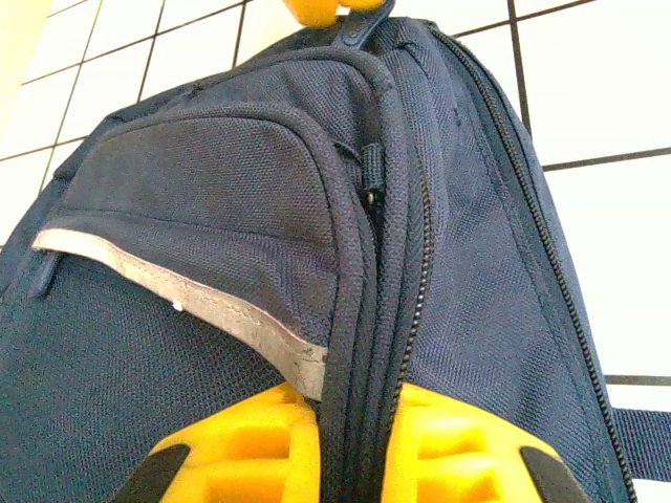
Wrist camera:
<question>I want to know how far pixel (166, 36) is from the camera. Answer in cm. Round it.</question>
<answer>38 cm</answer>
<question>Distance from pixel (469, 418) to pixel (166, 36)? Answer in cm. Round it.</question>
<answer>42 cm</answer>
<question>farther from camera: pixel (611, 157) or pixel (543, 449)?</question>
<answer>pixel (611, 157)</answer>
